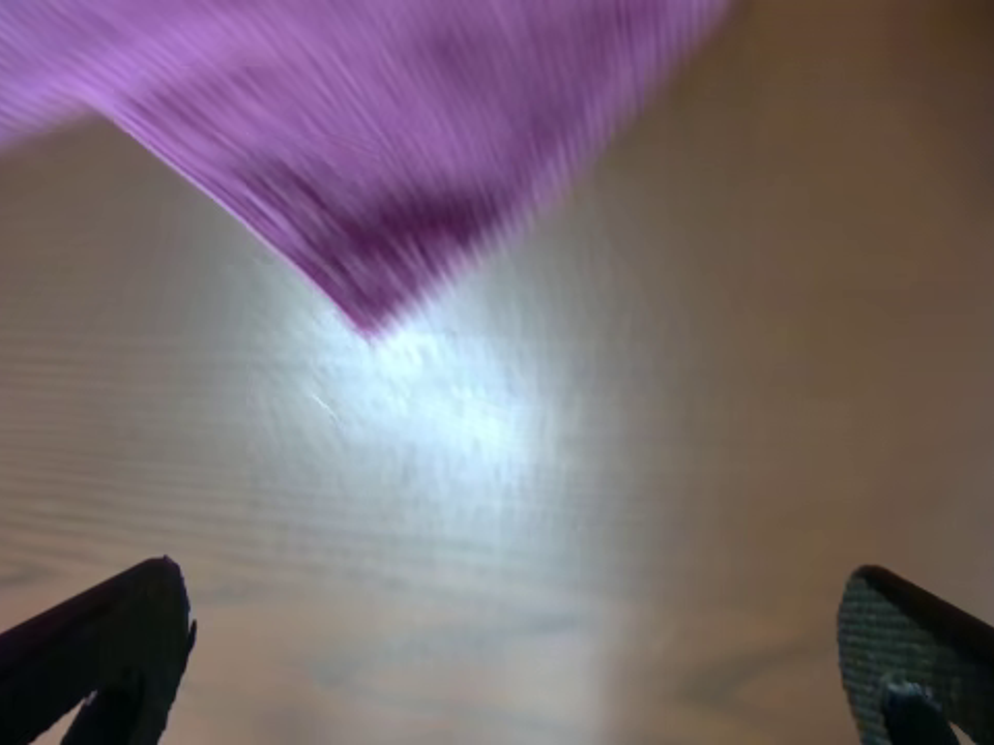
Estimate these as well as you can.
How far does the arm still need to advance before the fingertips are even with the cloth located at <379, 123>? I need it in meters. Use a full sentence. Measured along the approach axis, the fingertips are short of the cloth located at <379, 123> by 0.082 m.
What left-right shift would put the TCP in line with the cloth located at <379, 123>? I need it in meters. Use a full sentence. Measured sideways from the fingers, the position of the cloth located at <379, 123> is 0.028 m to the left.
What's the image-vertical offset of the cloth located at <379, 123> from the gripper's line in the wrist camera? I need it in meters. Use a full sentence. In gripper coordinates, the vertical delta from the gripper's pointing axis to the cloth located at <379, 123> is 0.059 m up.
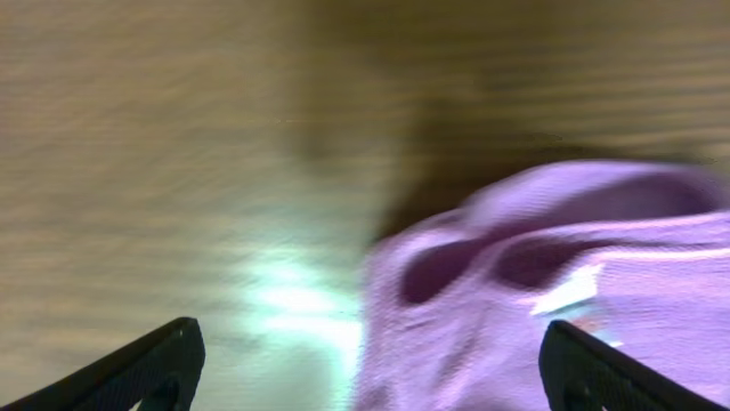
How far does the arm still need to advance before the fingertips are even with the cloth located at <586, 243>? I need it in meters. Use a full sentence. Measured along the approach axis, the fingertips are short of the cloth located at <586, 243> by 0.054 m.
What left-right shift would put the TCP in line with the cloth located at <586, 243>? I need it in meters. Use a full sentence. Measured sideways from the fingers, the position of the cloth located at <586, 243> is 0.088 m to the right.
